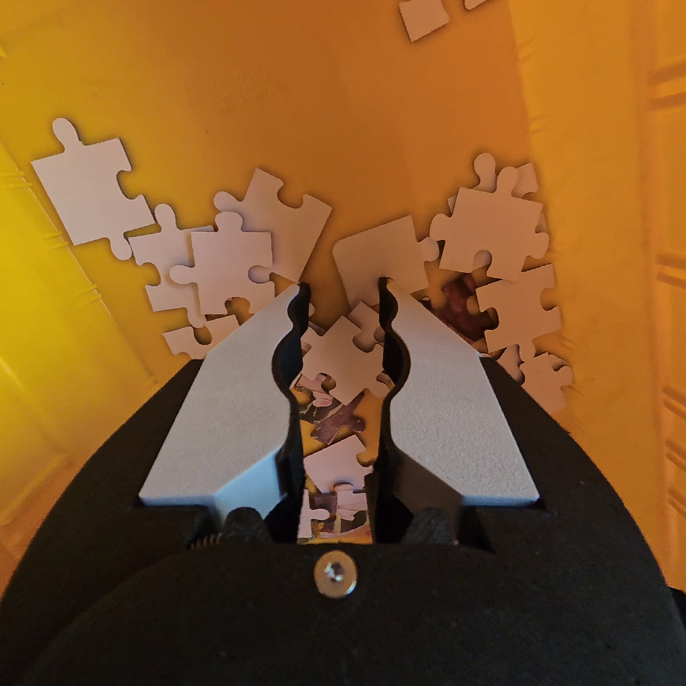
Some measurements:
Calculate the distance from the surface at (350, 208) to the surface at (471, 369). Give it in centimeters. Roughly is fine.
8 cm
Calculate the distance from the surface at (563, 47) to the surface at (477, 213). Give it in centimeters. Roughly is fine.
5 cm
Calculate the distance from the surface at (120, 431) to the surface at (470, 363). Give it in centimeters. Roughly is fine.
8 cm
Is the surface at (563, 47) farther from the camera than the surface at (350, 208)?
no
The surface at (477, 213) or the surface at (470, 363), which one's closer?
the surface at (470, 363)
